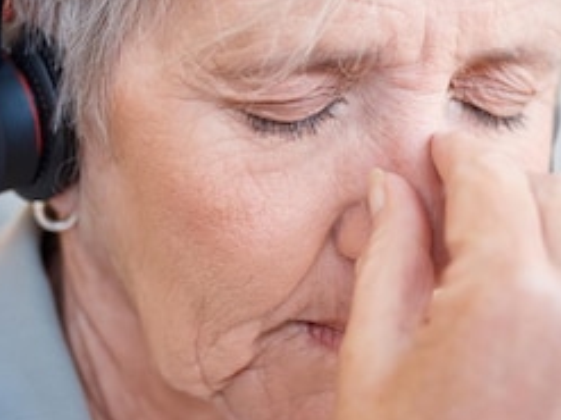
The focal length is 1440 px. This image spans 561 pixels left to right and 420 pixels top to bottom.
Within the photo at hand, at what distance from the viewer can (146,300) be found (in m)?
1.11

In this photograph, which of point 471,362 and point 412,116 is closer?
point 471,362

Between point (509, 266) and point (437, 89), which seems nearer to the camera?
point (509, 266)

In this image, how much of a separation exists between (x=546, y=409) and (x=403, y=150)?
0.94 ft

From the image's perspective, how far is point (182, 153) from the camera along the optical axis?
105 centimetres

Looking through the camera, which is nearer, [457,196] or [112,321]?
[457,196]

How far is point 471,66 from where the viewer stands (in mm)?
1064

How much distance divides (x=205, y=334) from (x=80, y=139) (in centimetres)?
19

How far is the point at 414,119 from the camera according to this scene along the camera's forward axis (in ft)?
3.39

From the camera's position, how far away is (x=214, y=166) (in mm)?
1043

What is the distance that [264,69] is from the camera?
3.35ft

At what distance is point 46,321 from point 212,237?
0.21 meters

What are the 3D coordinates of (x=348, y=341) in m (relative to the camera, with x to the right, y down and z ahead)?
(0.04, 0.08, 0.86)

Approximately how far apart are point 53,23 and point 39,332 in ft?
0.82

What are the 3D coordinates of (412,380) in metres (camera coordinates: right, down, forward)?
(0.07, 0.10, 0.81)

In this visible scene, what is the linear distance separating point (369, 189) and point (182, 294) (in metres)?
0.17

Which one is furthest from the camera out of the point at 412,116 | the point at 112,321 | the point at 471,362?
the point at 112,321

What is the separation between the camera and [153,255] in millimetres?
1090

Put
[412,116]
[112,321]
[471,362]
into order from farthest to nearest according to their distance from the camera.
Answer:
[112,321] > [412,116] > [471,362]

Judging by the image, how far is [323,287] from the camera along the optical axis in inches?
41.3

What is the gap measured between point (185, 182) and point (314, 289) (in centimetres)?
12

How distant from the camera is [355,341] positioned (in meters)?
0.86

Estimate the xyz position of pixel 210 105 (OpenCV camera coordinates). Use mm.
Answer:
(-51, -76, 1046)
